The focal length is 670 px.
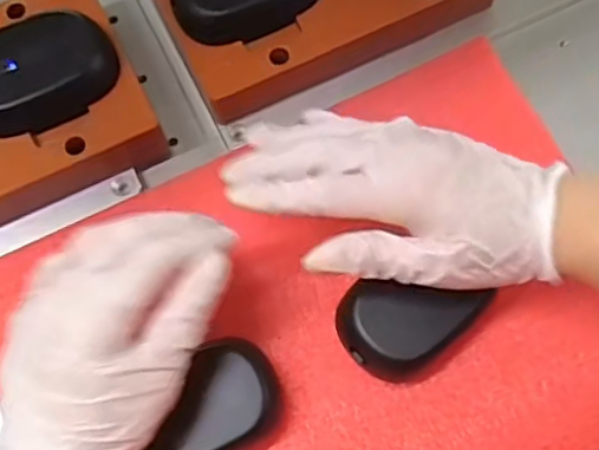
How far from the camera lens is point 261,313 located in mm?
365

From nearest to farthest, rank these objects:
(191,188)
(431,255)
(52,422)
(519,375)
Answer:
(52,422)
(431,255)
(519,375)
(191,188)

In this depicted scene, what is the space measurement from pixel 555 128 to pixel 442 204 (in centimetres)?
15.9

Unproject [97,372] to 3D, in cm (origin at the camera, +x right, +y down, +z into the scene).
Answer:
(-7.7, 5.7, 25.6)

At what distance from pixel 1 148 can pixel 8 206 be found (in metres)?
0.03

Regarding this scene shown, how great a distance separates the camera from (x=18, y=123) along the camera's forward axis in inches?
15.01

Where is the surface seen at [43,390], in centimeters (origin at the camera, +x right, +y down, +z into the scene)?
(-9.9, 6.5, 25.8)

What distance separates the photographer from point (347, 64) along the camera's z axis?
409mm

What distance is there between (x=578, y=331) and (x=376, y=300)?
11.6 centimetres

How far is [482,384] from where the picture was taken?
0.35 meters

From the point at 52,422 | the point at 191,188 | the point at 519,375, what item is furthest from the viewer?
the point at 191,188

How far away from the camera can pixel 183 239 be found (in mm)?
289

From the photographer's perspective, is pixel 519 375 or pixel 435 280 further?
pixel 519 375

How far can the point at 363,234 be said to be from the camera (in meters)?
0.30

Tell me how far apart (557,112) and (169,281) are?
264mm

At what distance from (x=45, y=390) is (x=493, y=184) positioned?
0.20 metres

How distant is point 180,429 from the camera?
323mm

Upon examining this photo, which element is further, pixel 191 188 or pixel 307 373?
pixel 191 188

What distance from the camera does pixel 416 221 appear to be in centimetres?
29.4

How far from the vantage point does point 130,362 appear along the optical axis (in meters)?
0.26

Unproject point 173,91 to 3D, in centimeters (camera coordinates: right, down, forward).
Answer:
(-7.9, -8.2, 43.3)

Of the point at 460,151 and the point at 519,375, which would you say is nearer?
the point at 460,151

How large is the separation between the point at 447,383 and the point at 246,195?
14.8cm
